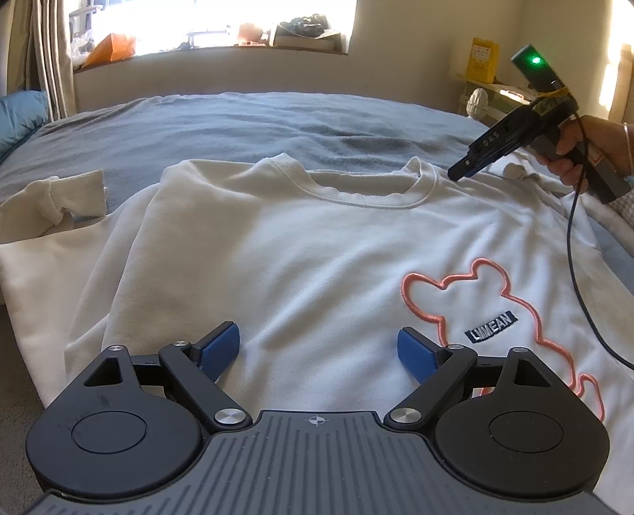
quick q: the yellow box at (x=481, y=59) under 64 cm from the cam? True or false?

False.

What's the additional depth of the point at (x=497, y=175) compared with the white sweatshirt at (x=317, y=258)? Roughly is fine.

18 cm.

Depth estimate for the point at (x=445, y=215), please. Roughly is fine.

27 cm.

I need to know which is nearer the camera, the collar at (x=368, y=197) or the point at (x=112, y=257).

The point at (x=112, y=257).

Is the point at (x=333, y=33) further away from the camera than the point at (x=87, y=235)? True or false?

True.

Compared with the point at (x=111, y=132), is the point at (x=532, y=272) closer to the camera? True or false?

True.

